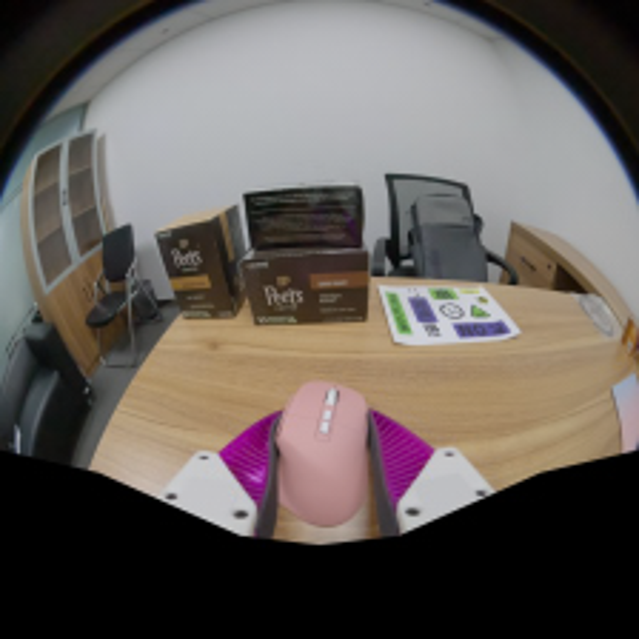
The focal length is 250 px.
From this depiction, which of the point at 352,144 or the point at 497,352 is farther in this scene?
the point at 352,144

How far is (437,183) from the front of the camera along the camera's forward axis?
0.92 m

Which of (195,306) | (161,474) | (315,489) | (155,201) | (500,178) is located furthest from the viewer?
(155,201)

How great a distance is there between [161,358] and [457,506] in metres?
0.35

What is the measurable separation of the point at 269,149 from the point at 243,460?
1529 millimetres

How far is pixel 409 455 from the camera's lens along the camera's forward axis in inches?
3.85

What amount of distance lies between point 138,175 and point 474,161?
2316mm

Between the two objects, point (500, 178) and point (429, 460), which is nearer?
point (429, 460)

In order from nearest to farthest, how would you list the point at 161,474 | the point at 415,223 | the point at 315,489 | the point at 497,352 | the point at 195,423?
the point at 315,489, the point at 161,474, the point at 195,423, the point at 497,352, the point at 415,223

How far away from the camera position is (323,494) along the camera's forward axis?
0.380 feet

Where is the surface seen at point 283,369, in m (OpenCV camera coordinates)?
(-0.039, 0.054, 0.263)

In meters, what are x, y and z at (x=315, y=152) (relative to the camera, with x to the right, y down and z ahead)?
(-0.027, -0.939, 1.185)

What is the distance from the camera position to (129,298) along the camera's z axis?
127.9cm

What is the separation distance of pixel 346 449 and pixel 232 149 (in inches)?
63.28

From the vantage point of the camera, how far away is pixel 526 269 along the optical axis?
863 millimetres

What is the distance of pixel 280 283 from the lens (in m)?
0.29

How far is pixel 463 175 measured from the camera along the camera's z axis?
3.768 feet

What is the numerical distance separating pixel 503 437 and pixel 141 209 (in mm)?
2164

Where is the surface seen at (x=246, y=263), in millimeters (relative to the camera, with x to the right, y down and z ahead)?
(-83, -63, 271)

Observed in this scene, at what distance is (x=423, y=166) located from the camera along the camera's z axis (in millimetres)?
1168

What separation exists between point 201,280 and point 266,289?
3.96 inches

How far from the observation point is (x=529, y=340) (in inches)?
10.25

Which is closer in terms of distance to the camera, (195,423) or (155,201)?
(195,423)
